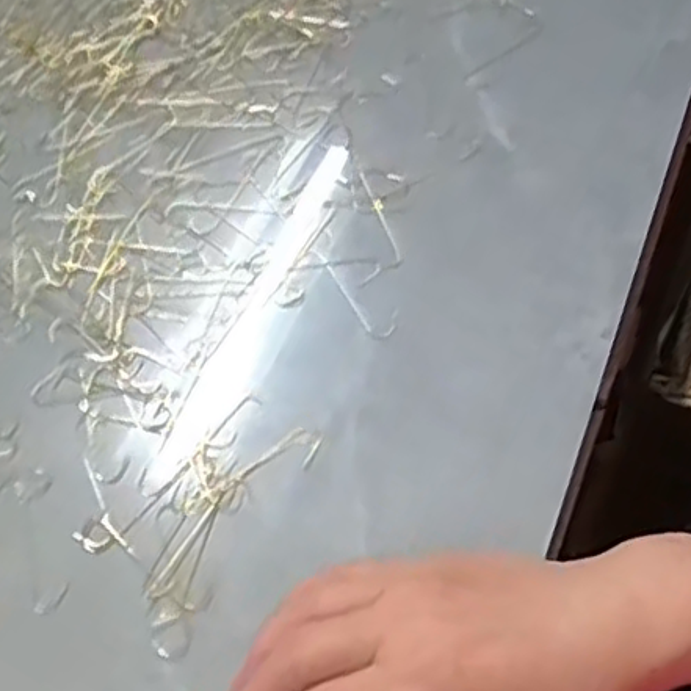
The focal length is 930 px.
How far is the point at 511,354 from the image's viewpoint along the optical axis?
16.06 inches

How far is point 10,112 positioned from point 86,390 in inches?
7.51

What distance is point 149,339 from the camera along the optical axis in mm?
435

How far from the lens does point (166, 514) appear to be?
0.386 meters

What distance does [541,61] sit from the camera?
49.5 centimetres

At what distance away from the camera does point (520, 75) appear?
19.50 inches

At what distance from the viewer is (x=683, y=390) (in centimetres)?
47.4

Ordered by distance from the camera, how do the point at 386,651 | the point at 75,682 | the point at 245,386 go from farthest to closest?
the point at 245,386 > the point at 75,682 > the point at 386,651

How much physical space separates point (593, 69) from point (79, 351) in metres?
0.296

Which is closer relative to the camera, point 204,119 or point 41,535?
point 41,535

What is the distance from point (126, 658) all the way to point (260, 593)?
0.184 ft

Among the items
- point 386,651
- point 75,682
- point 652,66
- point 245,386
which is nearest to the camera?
point 386,651

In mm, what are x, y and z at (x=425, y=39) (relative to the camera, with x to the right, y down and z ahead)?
(45, -170, 528)

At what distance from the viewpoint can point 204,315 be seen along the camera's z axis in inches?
17.37

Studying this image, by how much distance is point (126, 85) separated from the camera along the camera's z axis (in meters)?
0.526

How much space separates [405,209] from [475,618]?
0.219 metres

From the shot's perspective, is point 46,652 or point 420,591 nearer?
point 420,591

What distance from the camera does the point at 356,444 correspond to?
1.293ft

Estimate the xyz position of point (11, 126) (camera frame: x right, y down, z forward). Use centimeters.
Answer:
(-17.8, -11.7, 52.0)

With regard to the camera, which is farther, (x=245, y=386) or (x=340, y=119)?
(x=340, y=119)

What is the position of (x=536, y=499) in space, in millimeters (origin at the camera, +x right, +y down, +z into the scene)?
(79, 63, 374)

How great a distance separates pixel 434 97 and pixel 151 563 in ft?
0.917

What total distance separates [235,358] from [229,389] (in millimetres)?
17
